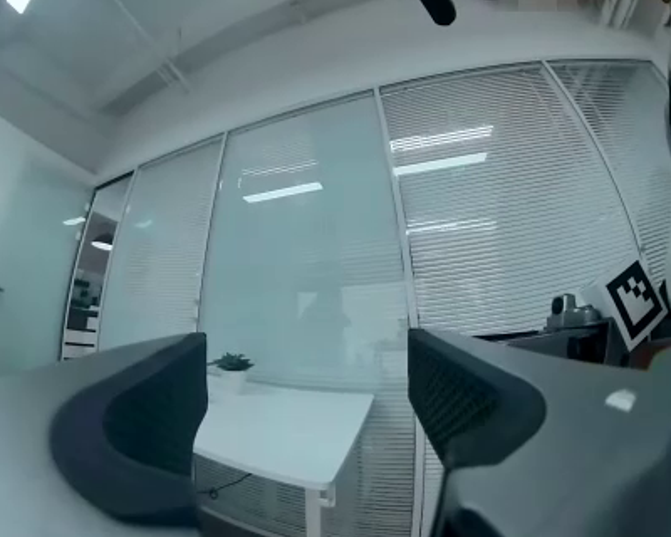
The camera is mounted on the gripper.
Operator: How far does the camera sit from the spot at pixel (286,24)?
Robot: 158 cm.
Operator: Which is at a greater distance from the camera, the spot at pixel (388,239) or the spot at pixel (398,12)?
Robot: The spot at pixel (398,12).
Operator: Which one's further back, the spot at pixel (448,239) or the spot at pixel (282,244)?
Robot: The spot at pixel (282,244).
Operator: Let me know the depth of the spot at pixel (230,274).
Robot: 128 cm.
